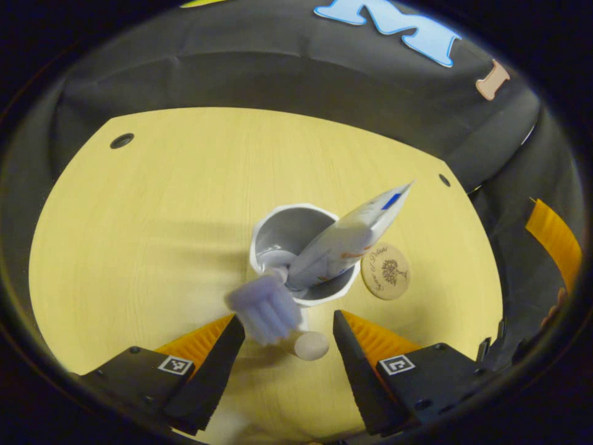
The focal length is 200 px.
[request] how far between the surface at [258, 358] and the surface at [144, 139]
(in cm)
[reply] 44.8 centimetres
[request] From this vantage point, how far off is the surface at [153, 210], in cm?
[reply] 20.8 centimetres
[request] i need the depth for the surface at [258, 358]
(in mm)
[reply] 161 millimetres
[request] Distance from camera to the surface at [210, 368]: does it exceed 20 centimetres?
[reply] no
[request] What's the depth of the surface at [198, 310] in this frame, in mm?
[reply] 164 millimetres
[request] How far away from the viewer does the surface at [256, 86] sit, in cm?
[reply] 34.6 centimetres
